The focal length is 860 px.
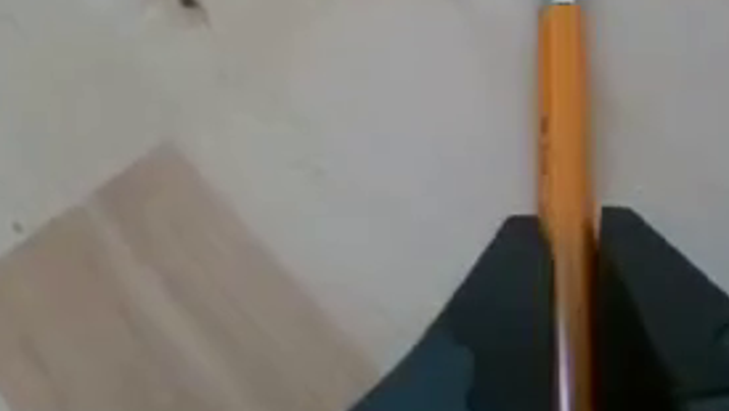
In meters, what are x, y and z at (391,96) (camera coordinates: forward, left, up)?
(0.108, -0.004, 0.014)

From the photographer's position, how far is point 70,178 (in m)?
0.113

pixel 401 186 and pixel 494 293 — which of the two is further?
pixel 401 186

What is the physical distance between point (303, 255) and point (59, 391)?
0.030 m

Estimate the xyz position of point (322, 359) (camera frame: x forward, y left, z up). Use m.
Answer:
(0.096, 0.004, -0.016)

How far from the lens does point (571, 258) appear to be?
9.3cm

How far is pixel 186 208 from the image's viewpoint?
0.108 m

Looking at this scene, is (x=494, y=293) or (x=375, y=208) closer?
(x=494, y=293)

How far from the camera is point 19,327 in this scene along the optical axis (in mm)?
105

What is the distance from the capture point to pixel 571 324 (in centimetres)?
9.0

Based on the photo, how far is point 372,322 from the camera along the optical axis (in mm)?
97

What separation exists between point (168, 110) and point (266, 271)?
0.028m

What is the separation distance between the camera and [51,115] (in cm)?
11.8

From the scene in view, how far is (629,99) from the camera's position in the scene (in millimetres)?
101

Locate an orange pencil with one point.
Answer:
[563, 128]

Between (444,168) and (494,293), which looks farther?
(444,168)

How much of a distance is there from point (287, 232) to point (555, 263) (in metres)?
0.031
